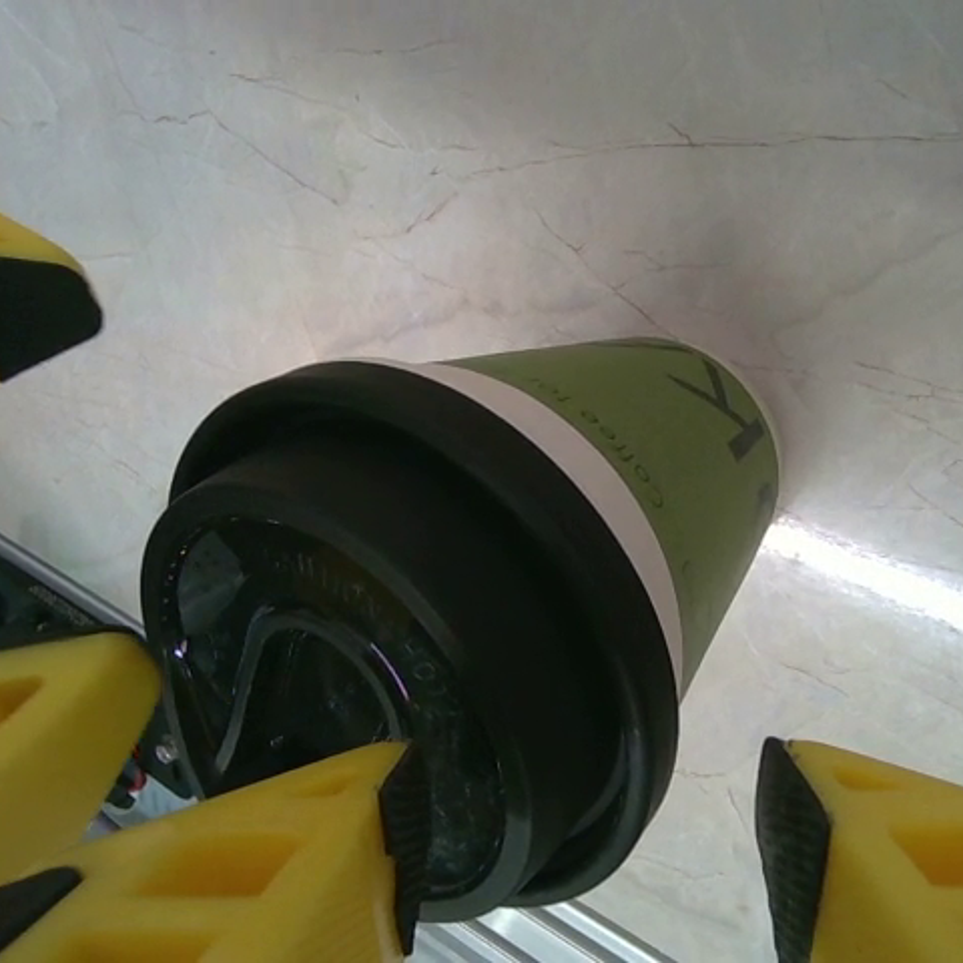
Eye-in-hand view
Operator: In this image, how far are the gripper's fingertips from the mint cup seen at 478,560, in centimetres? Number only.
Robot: 3
